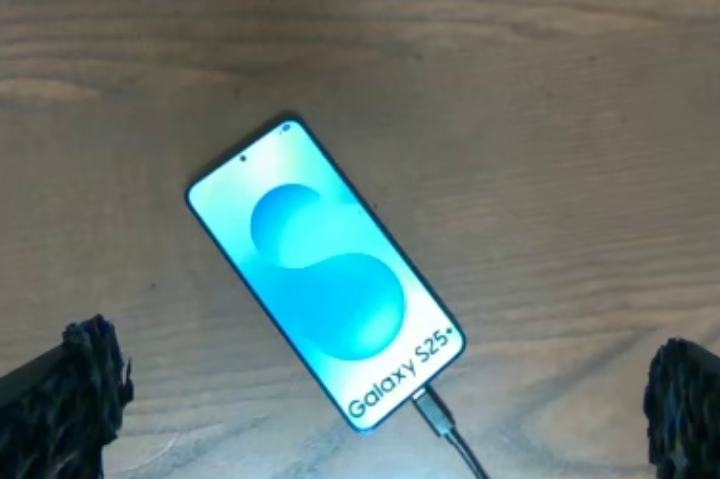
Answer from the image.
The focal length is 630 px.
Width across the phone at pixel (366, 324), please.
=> ~74 millimeters
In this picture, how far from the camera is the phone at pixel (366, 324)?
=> ~319 millimeters
